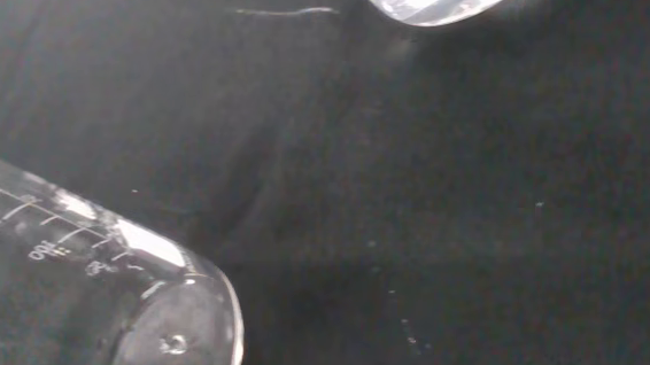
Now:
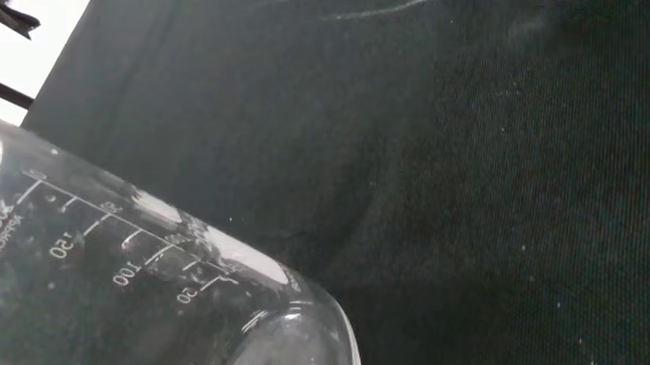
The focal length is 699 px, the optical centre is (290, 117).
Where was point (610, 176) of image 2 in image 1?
[440, 192]
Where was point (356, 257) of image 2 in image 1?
[242, 239]
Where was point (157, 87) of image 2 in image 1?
[61, 49]
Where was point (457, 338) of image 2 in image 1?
[317, 312]
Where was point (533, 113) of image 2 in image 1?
[391, 131]
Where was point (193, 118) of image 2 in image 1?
[98, 88]
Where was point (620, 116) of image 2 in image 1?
[453, 144]
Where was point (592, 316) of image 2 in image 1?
[415, 302]
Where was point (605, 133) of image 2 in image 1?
[441, 157]
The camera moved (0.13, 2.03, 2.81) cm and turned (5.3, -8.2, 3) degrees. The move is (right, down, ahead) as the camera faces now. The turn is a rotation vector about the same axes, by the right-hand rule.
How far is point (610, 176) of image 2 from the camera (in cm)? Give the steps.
In image 1: (440, 192)
Lens distortion: small
With the camera's turn undone = (440, 192) rotated by (-5.3, 8.2, -3) degrees = (558, 252)
Parallax in y = 252 - 176 = 76 px
Pixels from centre = 252 - 117 = 135 px
Depth = (focal length * move down - pixels from centre * move ahead) / parallax = (699 * 2.03 - 135 * 2.81) / 76 = (1418.97 - 379.35) / 76 = 1039.62 / 76 = 13.7 cm
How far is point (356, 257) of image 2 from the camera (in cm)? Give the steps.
In image 1: (242, 239)
Lens distortion: small
With the camera's turn undone = (242, 239) rotated by (-5.3, 8.2, -3) degrees = (351, 307)
Parallax in y = 307 - 257 = 50 px
Pixels from centre = 307 - 117 = 190 px
Depth = (focal length * move down - pixels from centre * move ahead) / parallax = (699 * 2.03 - 190 * 2.81) / 50 = (1418.97 - 533.9) / 50 = 885.07 / 50 = 17.7 cm
